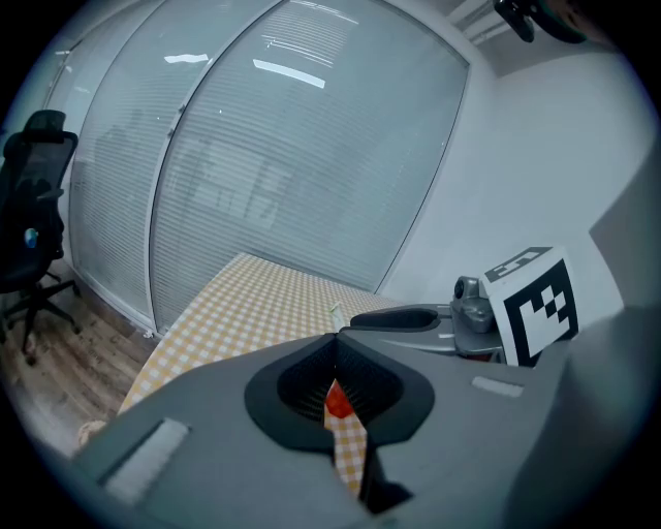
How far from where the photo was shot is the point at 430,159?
1.827ft

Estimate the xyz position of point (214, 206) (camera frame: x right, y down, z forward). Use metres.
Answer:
(-0.432, -0.205, 0.474)

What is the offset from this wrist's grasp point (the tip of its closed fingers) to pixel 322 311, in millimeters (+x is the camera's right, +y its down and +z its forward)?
(-33, 77, 288)

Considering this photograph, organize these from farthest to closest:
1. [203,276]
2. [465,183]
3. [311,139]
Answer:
[465,183] → [203,276] → [311,139]

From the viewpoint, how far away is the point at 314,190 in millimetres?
529

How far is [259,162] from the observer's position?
0.460 metres

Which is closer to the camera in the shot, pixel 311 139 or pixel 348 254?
pixel 311 139

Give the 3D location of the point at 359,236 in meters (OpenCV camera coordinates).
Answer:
(0.112, -0.105, 0.620)

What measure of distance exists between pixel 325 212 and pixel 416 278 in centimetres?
54.9

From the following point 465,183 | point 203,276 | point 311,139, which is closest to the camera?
point 311,139

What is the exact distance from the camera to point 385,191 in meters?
0.576

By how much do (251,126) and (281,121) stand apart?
0.353 feet

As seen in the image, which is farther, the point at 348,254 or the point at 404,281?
the point at 404,281

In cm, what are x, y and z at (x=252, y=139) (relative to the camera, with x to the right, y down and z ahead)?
(-27.7, -42.6, 42.6)

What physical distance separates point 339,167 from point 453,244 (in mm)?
643

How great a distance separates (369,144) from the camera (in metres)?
0.501

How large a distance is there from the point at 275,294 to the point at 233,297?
102mm

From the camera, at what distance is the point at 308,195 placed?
0.532 m

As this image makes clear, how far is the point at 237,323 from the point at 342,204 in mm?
506

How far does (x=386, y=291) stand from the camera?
722 millimetres

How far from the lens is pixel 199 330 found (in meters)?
0.187

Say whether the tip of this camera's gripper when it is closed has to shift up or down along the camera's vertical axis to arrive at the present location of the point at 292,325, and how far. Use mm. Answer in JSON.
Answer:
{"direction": "down", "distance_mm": 79}

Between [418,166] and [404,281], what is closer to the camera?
[418,166]

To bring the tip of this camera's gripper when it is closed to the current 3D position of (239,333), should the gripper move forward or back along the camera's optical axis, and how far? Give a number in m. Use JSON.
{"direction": "forward", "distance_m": 0.115}

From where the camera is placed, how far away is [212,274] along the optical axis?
1.797 feet

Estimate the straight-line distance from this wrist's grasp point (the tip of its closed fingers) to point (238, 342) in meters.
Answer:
0.199

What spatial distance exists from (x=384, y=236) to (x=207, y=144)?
787 millimetres
